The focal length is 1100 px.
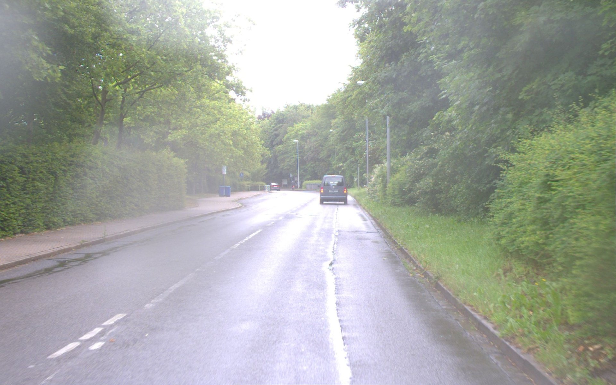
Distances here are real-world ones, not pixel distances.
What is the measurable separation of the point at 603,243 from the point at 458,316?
389cm

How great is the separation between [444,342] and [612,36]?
9.75 metres

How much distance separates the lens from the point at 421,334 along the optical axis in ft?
35.4

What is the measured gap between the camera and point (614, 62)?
17568 millimetres

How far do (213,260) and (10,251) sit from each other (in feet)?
16.7

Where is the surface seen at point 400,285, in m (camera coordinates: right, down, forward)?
(1.32, 1.34, 15.35)

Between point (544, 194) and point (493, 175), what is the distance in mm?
12808

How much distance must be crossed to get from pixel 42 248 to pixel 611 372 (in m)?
16.7

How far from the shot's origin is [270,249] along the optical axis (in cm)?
2249

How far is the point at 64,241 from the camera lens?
25.2m

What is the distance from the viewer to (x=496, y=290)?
12438 mm

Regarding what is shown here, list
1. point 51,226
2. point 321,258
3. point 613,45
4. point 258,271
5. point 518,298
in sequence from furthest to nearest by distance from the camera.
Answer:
point 51,226, point 321,258, point 258,271, point 613,45, point 518,298

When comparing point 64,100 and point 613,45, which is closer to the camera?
point 613,45

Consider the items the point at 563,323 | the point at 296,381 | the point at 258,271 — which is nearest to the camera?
the point at 296,381

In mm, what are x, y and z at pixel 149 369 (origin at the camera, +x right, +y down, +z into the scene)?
(-1226, 1404, 8583)

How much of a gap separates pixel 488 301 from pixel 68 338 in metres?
4.45

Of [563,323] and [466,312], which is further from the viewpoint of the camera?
[466,312]

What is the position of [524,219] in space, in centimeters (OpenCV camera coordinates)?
(303, 42, 1524)

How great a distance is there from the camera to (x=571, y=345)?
28.2 ft

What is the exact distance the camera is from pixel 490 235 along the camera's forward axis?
769 inches

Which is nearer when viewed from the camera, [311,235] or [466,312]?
[466,312]

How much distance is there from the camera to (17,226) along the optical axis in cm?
2637

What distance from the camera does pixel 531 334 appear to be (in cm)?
961
